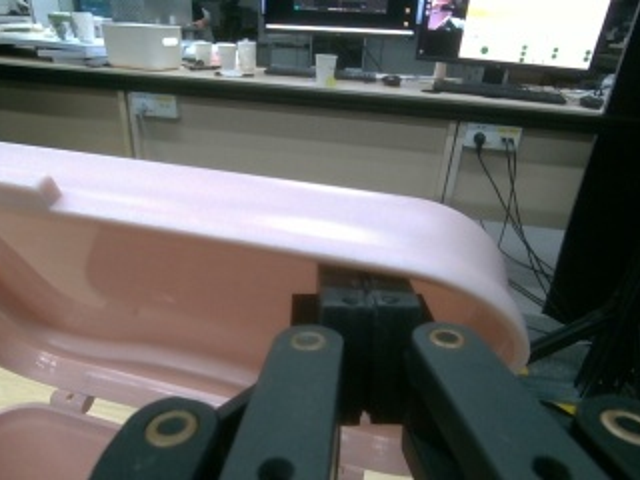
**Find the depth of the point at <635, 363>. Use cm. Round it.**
That's 109 cm.

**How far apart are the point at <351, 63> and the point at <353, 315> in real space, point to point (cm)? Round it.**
Close to 204 cm.

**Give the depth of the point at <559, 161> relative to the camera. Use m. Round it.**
1.36 m from the camera.

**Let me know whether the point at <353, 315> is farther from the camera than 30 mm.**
yes

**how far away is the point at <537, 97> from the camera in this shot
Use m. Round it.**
It's 1.34 m away.

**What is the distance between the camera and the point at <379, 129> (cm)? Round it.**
Roughly 146 cm from the viewpoint.

